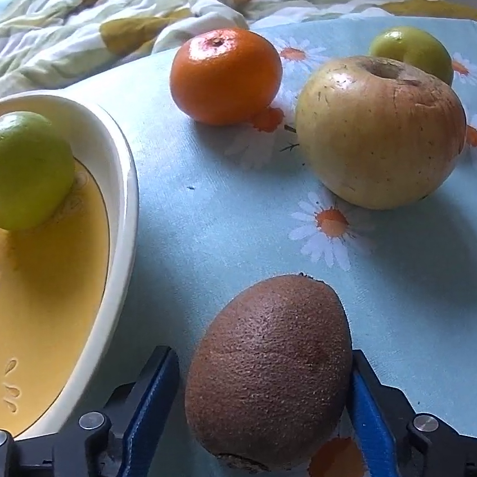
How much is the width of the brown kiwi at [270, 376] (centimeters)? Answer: I'd estimate 4.8 cm.
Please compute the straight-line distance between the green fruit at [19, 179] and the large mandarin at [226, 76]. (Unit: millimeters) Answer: Just about 101 mm.
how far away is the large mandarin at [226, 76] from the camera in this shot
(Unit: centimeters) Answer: 14.2 cm, roughly.
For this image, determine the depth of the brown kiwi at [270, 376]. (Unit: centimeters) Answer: Somewhere near 9.0 cm.
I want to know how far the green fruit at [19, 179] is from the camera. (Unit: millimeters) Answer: Roughly 110 mm from the viewpoint.
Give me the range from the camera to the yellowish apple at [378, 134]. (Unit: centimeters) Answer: 10.6 cm or so.
